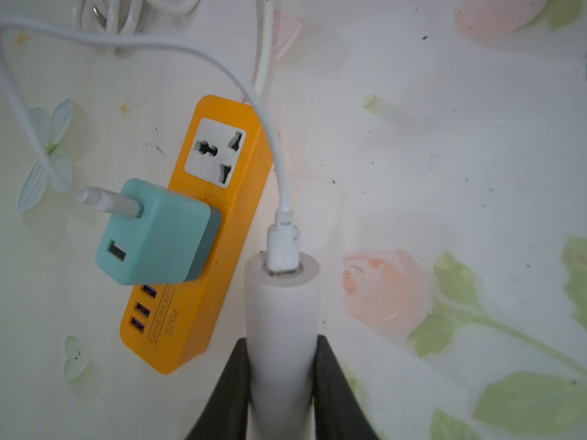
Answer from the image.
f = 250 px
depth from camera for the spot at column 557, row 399 It's roughly 0.123 metres from the lens.
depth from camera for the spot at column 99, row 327 It's roughly 0.207 metres from the lens.
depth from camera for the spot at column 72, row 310 It's roughly 0.218 metres from the lens.
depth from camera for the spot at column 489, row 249 It's roughly 0.134 metres from the lens.
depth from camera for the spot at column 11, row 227 It's roughly 0.251 metres from the lens.
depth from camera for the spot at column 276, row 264 It's roughly 0.072 metres from the lens.
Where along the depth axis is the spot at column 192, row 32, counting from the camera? Maybe 0.199 metres.
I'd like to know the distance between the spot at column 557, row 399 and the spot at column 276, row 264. It comes to 0.153 metres.
